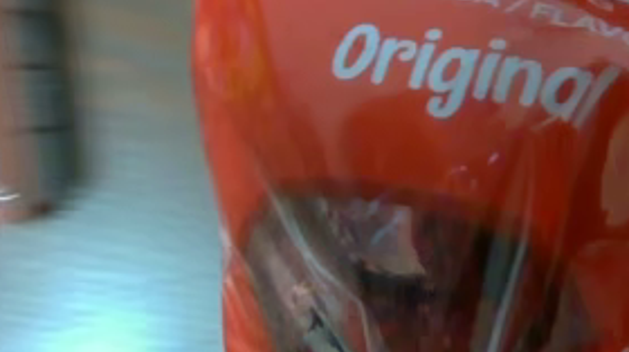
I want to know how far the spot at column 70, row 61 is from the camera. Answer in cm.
22.7 cm
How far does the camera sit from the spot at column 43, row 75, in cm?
22.8 cm
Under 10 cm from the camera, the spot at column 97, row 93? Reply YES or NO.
NO
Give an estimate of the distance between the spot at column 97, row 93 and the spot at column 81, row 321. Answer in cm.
7.0 cm
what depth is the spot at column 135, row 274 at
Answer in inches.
9.2 in
